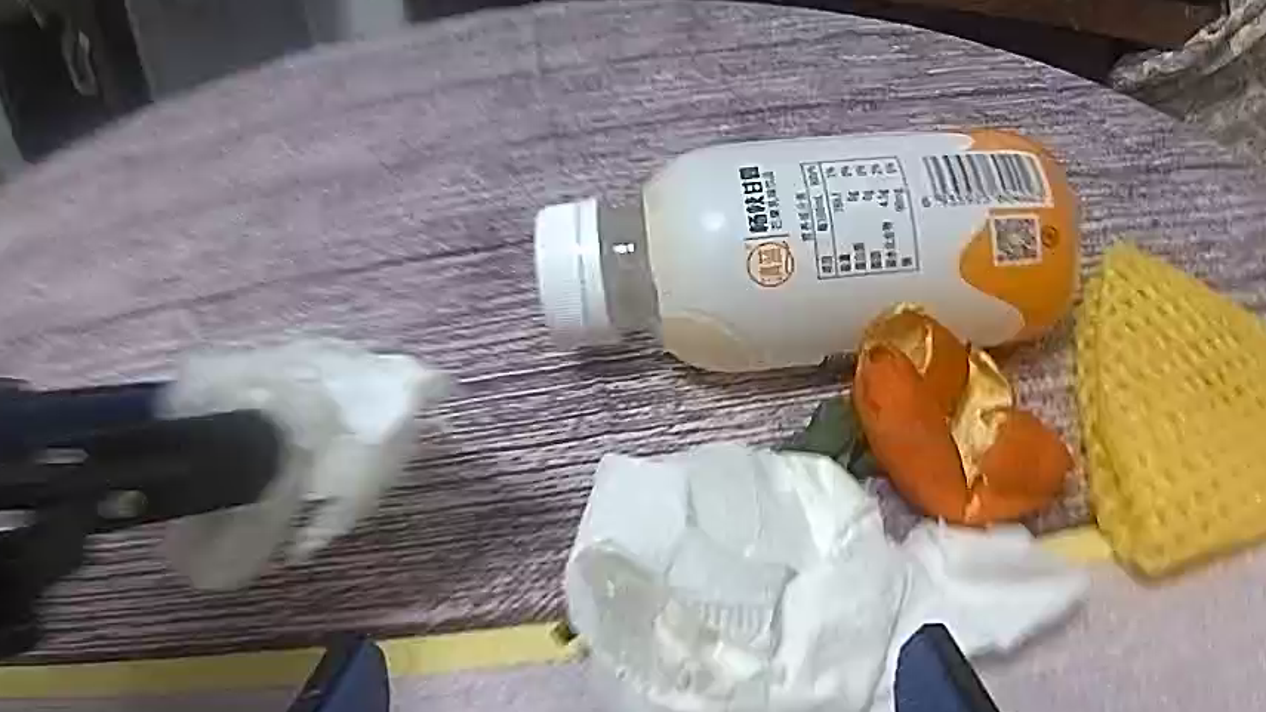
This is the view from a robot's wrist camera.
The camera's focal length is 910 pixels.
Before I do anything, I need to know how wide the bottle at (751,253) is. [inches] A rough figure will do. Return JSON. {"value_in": 2}
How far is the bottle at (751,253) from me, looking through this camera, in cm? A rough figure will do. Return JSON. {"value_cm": 22}
